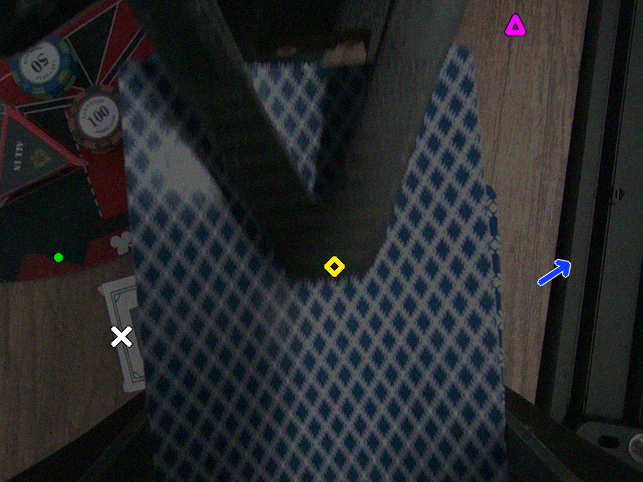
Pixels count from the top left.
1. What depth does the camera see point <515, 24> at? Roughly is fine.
0.23 metres.
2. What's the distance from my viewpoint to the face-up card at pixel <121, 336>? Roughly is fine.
0.22 metres.
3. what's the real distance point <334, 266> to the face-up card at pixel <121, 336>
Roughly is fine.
0.20 metres.
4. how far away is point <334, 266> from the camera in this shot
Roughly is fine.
0.06 metres.
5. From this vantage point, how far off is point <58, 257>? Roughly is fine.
0.25 metres.
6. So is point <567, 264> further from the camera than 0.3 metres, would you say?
No.
